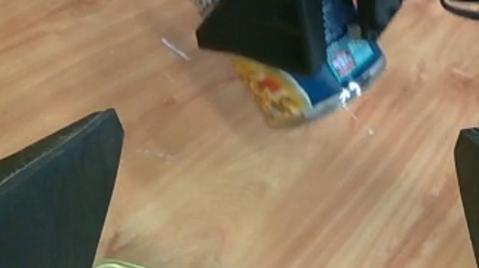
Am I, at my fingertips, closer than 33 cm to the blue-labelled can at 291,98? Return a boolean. True
